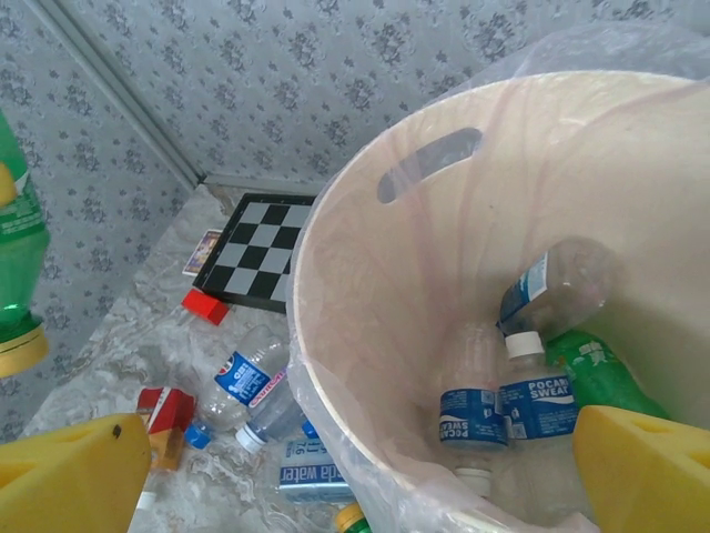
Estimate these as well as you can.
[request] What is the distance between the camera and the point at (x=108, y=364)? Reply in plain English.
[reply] In this image, the depth of the point at (x=108, y=364) is roughly 651 mm.
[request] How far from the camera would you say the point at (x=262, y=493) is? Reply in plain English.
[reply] The point at (x=262, y=493) appears at a camera distance of 477 mm.
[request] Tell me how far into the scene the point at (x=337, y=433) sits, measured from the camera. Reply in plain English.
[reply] Relative to the camera, the point at (x=337, y=433) sits at a depth of 185 mm.
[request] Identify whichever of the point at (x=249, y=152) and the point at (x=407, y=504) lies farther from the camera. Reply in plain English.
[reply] Between the point at (x=407, y=504) and the point at (x=249, y=152), the one that lies farther from the camera is the point at (x=249, y=152).
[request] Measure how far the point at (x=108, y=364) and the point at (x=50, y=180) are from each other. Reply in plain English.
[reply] The distance from the point at (x=108, y=364) to the point at (x=50, y=180) is 297 mm.
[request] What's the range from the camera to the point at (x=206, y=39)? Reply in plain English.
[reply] From where the picture was taken, the point at (x=206, y=39) is about 579 mm away.
